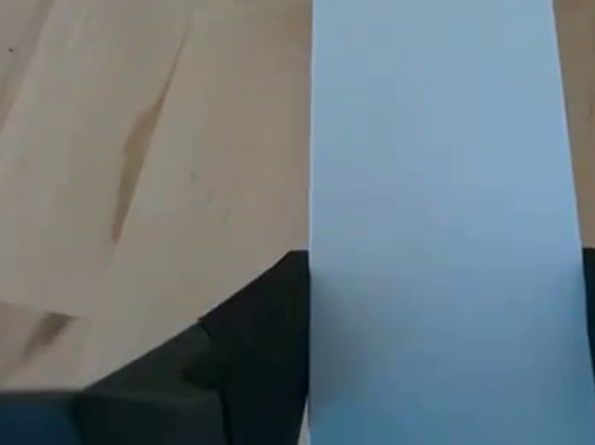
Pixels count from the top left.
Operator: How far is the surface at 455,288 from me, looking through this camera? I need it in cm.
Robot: 9.0cm
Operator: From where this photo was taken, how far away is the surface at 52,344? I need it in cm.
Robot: 15.9cm
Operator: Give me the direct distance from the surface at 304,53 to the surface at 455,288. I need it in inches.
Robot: 4.0in
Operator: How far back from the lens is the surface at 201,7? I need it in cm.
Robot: 17.6cm
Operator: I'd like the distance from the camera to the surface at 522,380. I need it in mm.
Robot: 85mm
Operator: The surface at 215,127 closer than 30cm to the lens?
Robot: yes
